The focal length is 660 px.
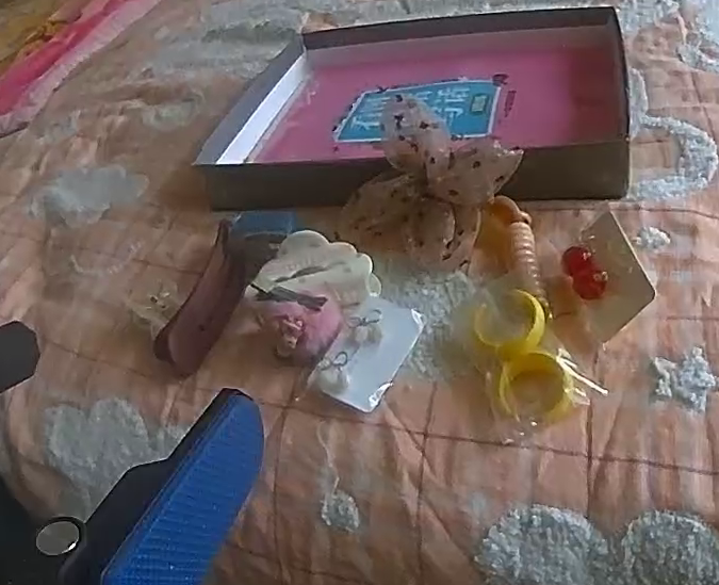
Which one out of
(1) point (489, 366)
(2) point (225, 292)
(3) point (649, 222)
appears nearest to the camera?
(1) point (489, 366)

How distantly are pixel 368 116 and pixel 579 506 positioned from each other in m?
0.353

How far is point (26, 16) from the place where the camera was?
1244 millimetres

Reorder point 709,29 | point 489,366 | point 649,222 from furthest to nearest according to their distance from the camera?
point 709,29 → point 649,222 → point 489,366

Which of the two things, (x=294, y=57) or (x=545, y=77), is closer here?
(x=545, y=77)

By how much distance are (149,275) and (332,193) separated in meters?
0.142

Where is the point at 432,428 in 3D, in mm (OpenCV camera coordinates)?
(33, 65, 308)

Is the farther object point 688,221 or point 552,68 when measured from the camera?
point 552,68

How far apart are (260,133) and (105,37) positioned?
1.826ft

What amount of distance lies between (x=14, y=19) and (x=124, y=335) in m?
1.249

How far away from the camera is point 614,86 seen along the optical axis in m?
0.463

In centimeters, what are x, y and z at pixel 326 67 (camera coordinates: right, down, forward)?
(-3.8, -21.3, 60.6)

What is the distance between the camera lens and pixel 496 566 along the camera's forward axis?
26.9 cm

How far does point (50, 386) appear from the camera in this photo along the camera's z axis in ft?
1.340

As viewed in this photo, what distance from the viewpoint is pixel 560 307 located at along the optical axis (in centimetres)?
33.7

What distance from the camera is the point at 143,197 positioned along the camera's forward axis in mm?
518

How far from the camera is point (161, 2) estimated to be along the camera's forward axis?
99.6cm

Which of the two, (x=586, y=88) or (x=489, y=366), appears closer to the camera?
(x=489, y=366)

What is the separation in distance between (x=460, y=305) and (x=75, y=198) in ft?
1.243

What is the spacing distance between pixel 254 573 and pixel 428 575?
9.5 cm

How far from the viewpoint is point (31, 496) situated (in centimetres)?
38.6

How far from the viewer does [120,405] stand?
14.93 inches

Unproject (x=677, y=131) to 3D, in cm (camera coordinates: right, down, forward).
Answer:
(21.7, -11.0, 40.3)
